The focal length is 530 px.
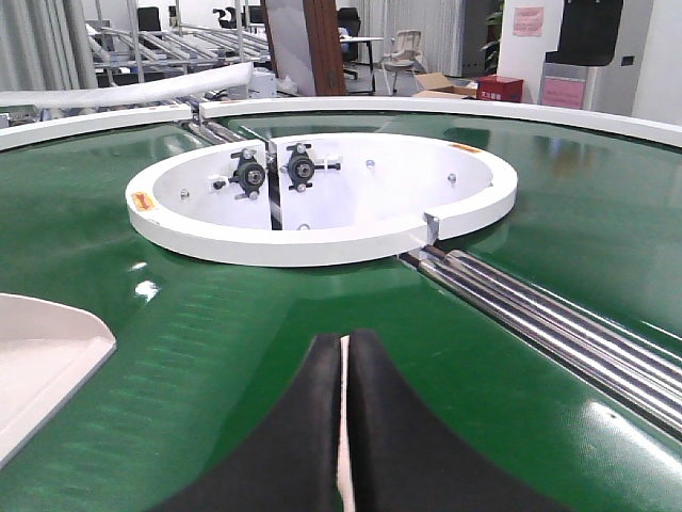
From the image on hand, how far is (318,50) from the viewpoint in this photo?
2019 mm

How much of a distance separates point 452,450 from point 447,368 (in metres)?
0.414

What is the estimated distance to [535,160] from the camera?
1118 millimetres

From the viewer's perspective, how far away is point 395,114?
64.40 inches

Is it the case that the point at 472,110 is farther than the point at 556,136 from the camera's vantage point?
Yes

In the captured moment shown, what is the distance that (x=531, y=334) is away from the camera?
1.700 feet

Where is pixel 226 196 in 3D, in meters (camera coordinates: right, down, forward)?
(-0.234, -0.084, 1.067)

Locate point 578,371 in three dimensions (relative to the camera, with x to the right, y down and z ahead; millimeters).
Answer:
(206, 117, 466)

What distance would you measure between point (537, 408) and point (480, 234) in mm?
365

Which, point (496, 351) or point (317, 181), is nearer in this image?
point (496, 351)

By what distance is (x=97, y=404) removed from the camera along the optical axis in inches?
17.11

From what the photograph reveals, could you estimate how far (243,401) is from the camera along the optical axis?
1.426ft

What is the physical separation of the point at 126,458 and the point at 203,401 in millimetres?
71

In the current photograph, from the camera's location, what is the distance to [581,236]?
741 mm

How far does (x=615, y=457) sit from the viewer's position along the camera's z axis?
375 mm

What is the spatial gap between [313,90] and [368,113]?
53.1 cm

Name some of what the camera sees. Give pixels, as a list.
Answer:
- broom [343,428]

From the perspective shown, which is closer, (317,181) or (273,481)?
(273,481)
